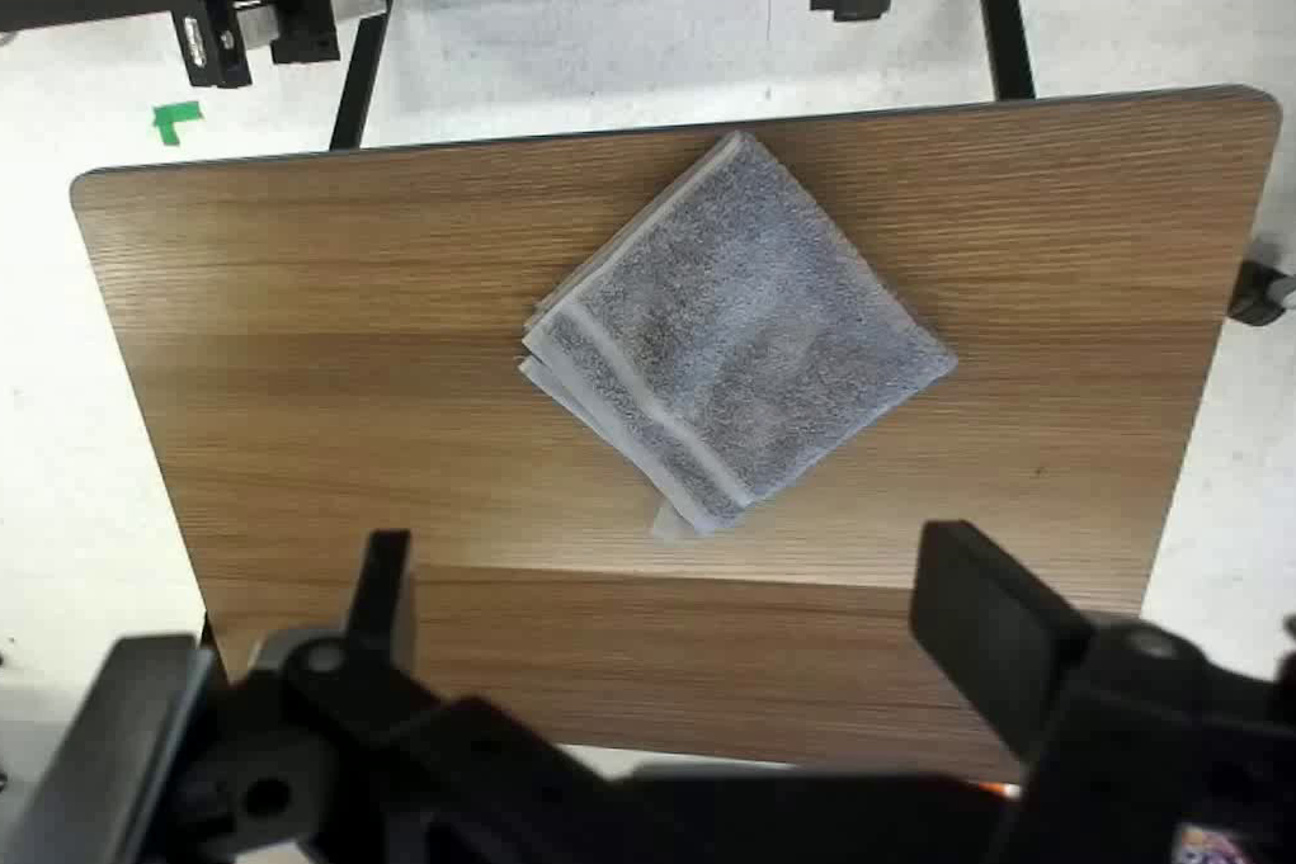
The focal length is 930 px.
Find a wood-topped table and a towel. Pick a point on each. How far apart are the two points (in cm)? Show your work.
Wood-topped table: at (309, 418), depth ≈ 62.1 cm
Towel: at (767, 331), depth ≈ 49.1 cm
Difference across the image ≈ 27.3 cm
Depth difference = 62.1 - 49.1 = 13.0 cm
Total distance = √(difference across the image² + depth difference²) = √(27.3² + 13.0²) = 30.2 cm
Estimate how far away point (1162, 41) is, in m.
1.010
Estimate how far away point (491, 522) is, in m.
0.632
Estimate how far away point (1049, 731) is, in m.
0.093
